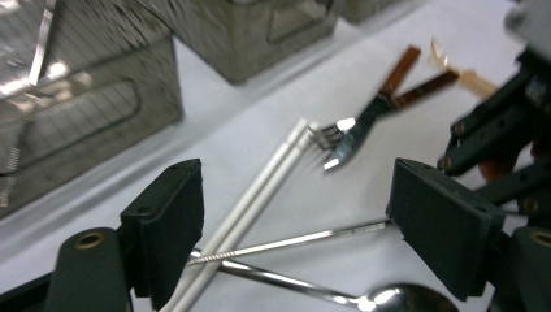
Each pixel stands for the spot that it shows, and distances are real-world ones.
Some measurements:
Going straight from the spot at pixel x=437, y=217 to the spot at pixel x=422, y=21 covers 37.7cm.
Relative to the camera, the spot at pixel x=481, y=83 sits at a depth of 29.7cm.
The distance separating the spot at pixel x=55, y=92 and the spot at pixel x=229, y=90 is roughly 13.5cm.
The spot at pixel x=229, y=90 has a depth from the camera of 25.2cm.
